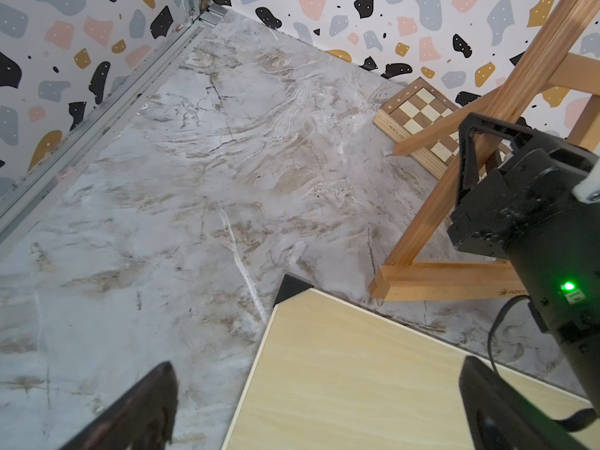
Which one is less far from the gripper tips: the easel or the marble seen at (251, 181)? The easel.
How far am I from the pale board seen at (352, 385), measured at the fingertips? 0.205 metres.
